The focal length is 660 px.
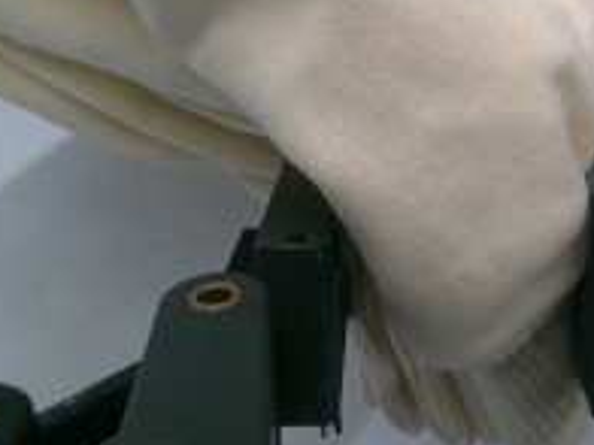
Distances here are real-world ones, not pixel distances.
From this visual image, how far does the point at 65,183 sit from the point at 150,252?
34mm

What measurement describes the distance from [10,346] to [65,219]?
3.7cm

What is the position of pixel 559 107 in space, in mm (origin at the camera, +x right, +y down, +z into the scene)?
(34, -15, 81)

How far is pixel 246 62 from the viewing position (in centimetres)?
7.9

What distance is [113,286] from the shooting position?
0.170 m

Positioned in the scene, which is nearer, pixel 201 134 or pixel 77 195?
pixel 201 134

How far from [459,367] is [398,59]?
0.143ft

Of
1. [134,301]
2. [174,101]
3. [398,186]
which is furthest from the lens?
[134,301]

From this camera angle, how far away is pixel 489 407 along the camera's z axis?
0.326ft

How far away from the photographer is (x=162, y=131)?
0.106 meters

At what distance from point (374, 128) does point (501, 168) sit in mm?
17

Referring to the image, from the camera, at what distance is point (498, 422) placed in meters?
0.101

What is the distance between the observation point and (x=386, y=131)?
78mm

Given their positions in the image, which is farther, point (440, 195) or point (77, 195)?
point (77, 195)

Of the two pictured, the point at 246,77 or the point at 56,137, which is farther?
the point at 56,137

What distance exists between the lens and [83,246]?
177 mm

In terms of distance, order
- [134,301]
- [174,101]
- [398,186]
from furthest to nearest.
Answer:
[134,301], [174,101], [398,186]

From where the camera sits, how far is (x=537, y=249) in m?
0.082

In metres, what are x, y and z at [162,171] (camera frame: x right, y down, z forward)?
(-0.038, -0.015, 0.193)

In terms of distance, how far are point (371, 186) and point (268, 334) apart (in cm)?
2.2

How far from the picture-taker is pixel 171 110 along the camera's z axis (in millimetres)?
105

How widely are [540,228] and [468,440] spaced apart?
0.045 metres

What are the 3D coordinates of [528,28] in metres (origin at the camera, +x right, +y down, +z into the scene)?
(0.028, -0.024, 0.077)
